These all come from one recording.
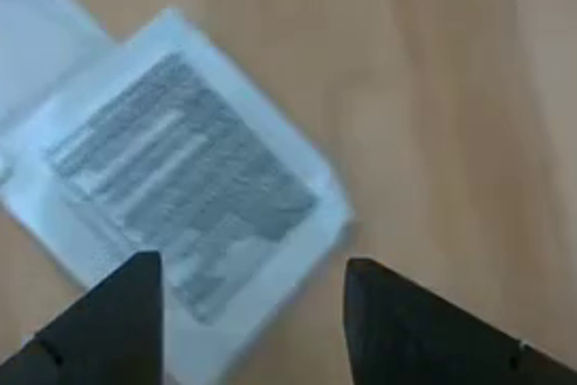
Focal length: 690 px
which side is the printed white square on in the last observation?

left

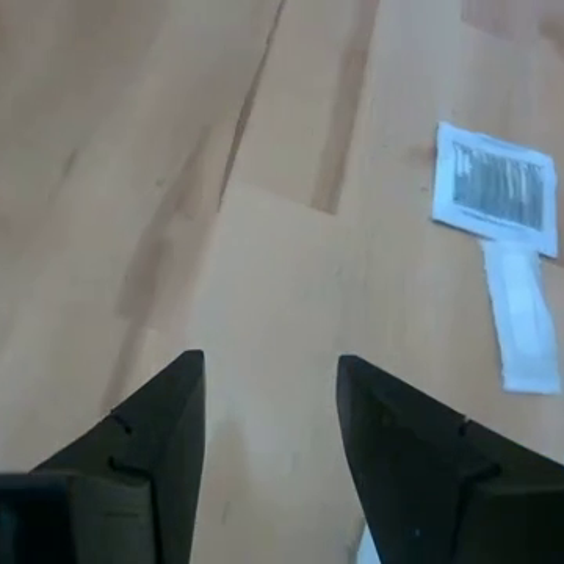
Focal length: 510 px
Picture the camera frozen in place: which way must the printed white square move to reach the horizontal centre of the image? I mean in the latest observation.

left

